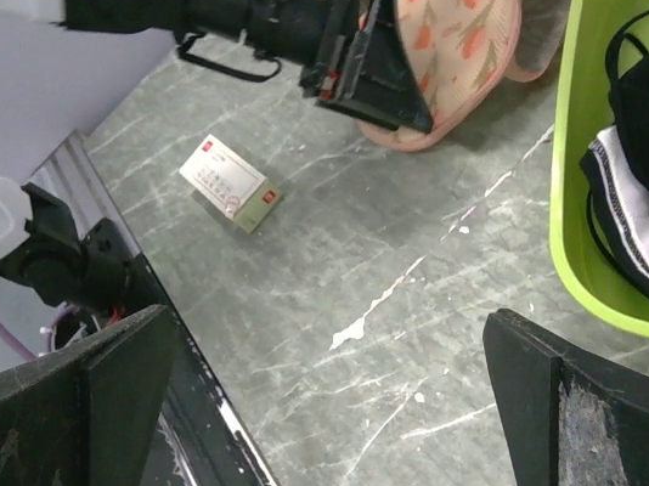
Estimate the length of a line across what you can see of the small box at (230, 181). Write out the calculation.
True size: about 5.5 cm
Endpoints: (212, 204), (247, 162)
Size in pixels = sqrt((247 - 212)^2 + (204 - 162)^2) = 55 px
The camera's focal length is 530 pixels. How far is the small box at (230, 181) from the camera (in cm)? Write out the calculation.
Depth = focal length * true size / size in pixels = 530 * 5.5 / 55 = 53.0 cm
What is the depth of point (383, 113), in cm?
40.0
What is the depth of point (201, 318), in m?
0.526
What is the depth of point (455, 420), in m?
0.388
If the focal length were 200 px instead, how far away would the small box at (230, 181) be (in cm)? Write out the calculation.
Depth = focal length * true size / size in pixels = 200 * 5.5 / 55 = 20.0 cm
